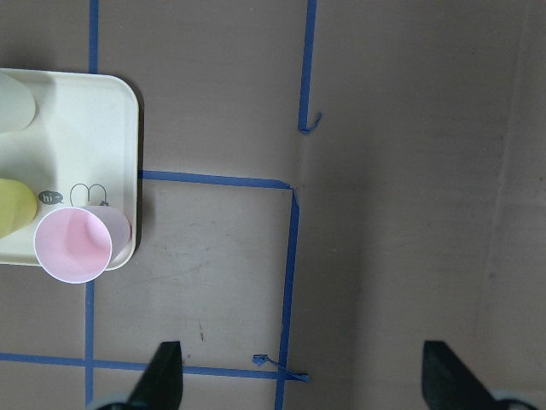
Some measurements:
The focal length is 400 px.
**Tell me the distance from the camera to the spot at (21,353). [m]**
0.488

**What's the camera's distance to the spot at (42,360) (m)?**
0.490

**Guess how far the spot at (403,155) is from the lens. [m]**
0.459

